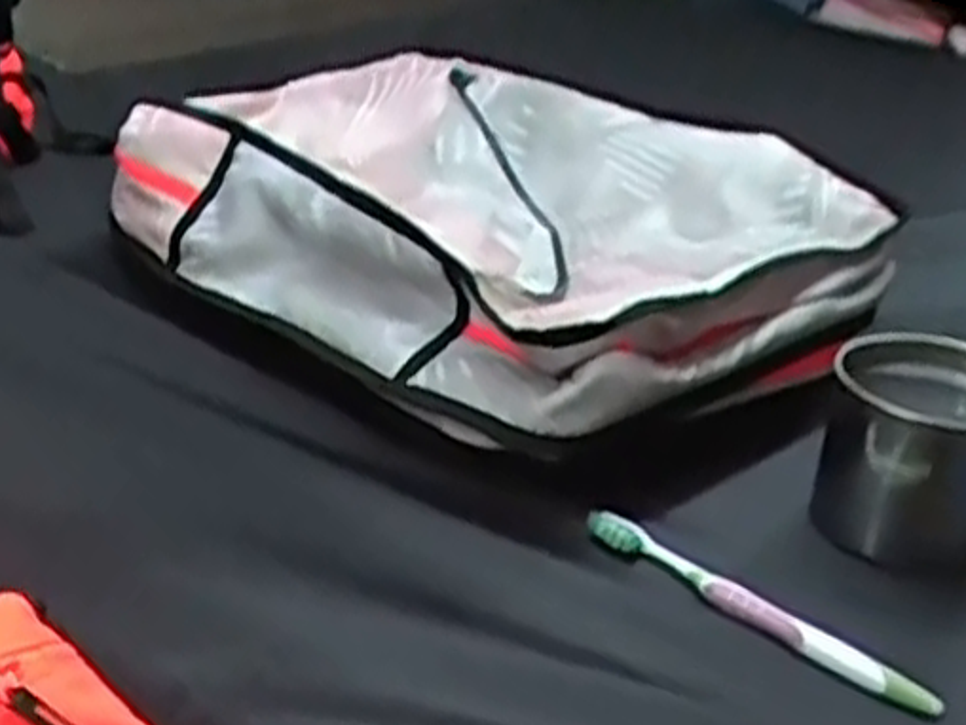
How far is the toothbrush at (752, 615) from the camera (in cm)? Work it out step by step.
Opposite edges: (588, 516), (941, 714)
Real span across the view ≈ 20.2 cm
Span in the image = √((941 - 588)² + (714 - 516)²) = 405 px
Focal length ≈ 1220 px
Depth = focal length · real span / span in the image = 1220 · 20.2 / 405 = 60.8 cm
